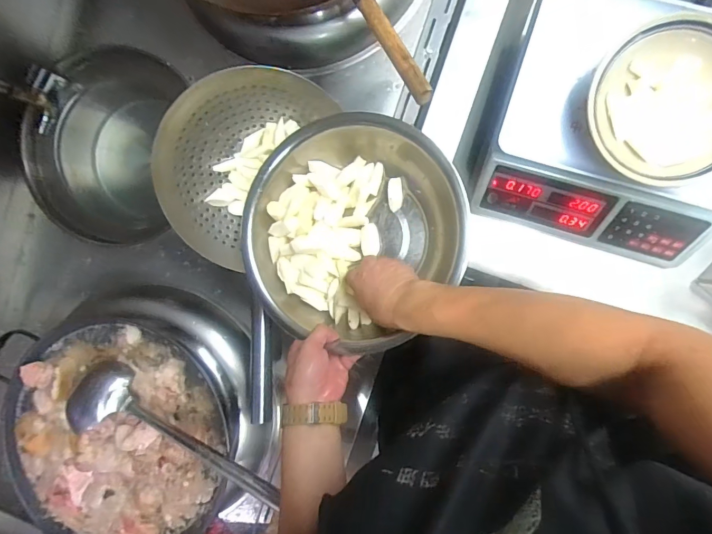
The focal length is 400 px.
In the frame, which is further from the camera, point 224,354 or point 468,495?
point 224,354

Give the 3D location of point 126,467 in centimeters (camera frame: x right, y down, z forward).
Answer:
(-34.1, 30.2, 62.6)

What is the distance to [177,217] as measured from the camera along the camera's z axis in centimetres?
58.8

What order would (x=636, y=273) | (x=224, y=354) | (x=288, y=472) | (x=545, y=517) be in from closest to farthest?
(x=545, y=517), (x=288, y=472), (x=224, y=354), (x=636, y=273)

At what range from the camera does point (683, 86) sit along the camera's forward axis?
1.497 feet

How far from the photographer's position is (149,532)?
63.7 cm

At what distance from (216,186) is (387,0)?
40.0cm

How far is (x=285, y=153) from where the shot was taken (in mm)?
570

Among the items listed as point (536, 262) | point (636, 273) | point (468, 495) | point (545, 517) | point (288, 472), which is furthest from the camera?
point (536, 262)

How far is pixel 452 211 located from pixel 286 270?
25.7cm

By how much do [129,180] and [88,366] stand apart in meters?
0.32

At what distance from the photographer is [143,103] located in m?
0.70

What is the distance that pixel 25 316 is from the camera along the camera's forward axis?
0.75 meters

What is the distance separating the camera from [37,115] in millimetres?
646

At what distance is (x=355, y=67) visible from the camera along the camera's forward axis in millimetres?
668

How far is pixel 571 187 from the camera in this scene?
554 millimetres

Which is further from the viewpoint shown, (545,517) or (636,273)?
(636,273)

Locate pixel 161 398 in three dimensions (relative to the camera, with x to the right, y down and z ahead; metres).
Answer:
(-0.280, 0.190, 0.602)

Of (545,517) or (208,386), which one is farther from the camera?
(208,386)

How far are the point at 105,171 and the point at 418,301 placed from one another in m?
0.59

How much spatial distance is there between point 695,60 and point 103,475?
3.211 feet

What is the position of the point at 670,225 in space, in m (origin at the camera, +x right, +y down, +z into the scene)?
(0.446, -0.059, 0.541)

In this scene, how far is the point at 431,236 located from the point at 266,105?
0.31 metres
